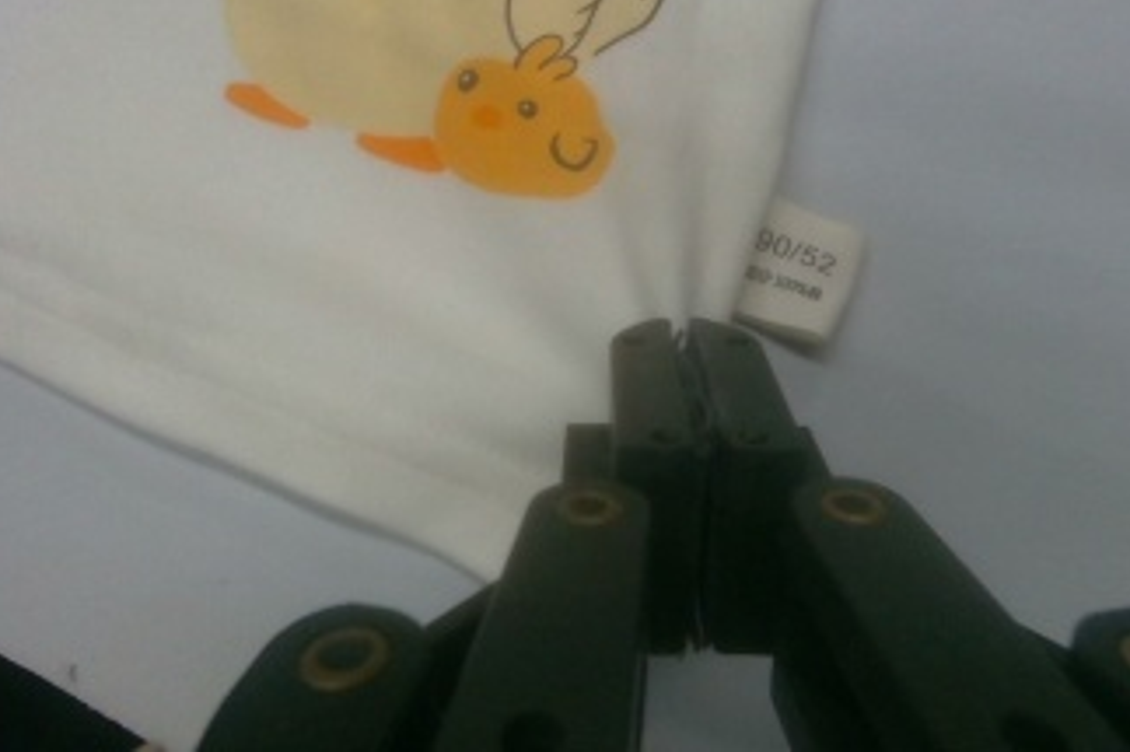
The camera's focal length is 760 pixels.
[INFO] depth of the orange chick at (519, 127) (centimetres): 14
[INFO] the orange chick at (519, 127) width (centimetres): 3
[INFO] the fabric at (306, 334) distance from viewpoint (centimetres): 13
